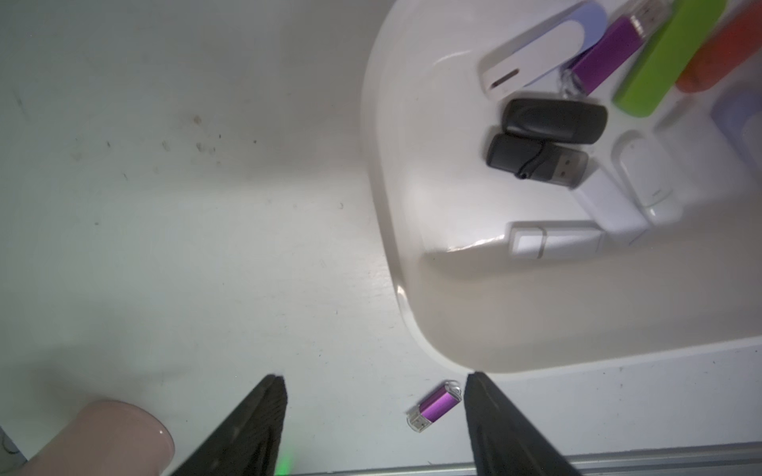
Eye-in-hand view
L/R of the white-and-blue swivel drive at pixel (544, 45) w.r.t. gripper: right
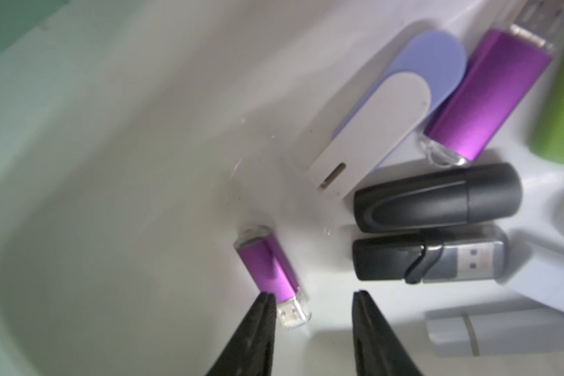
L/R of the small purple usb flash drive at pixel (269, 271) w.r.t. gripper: left
